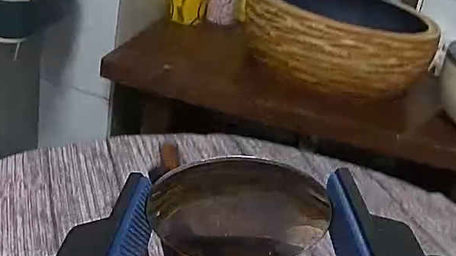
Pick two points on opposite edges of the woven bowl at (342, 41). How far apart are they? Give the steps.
True span ≈ 33.4 cm
Opposite edges: (247, 13), (427, 67)
Span in the image = √((427 - 247)² + (67 - 13)²) = 188 px
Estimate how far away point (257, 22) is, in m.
0.83
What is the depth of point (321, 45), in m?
0.75
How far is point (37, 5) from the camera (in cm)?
66.8
